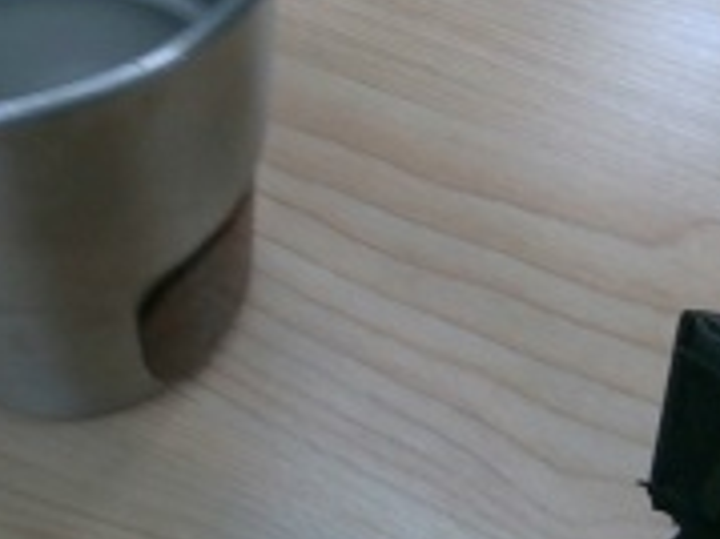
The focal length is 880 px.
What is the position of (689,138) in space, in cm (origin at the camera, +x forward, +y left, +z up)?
(20.3, -6.9, 2.8)

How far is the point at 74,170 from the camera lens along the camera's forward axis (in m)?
0.09

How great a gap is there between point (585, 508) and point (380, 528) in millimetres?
35

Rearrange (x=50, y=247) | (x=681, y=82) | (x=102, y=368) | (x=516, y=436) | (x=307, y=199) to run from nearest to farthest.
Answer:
(x=50, y=247) → (x=102, y=368) → (x=516, y=436) → (x=307, y=199) → (x=681, y=82)

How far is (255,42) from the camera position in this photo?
0.332 feet

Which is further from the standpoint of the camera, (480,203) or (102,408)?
(480,203)

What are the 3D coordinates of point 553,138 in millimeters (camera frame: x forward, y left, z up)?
(199, -40, 28)

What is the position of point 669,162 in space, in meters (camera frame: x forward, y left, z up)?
(0.198, -0.064, 0.022)

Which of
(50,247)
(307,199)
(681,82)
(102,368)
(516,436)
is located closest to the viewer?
(50,247)

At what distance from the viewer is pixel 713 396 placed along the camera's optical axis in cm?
8.8

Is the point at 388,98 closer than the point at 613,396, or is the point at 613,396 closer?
the point at 613,396

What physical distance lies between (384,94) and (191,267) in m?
0.09

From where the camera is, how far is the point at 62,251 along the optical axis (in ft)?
0.33

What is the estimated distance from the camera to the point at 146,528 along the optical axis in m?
0.14

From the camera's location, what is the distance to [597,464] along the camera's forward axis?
158 mm

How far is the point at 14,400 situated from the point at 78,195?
0.06m

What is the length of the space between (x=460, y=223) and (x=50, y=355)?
90mm

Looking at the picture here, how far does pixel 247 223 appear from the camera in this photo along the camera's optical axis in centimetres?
14.8

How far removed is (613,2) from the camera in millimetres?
226

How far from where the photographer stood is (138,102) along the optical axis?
3.38 inches

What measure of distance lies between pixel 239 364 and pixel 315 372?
0.046ft

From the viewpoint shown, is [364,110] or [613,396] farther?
[364,110]

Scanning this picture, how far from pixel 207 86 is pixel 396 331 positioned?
83mm
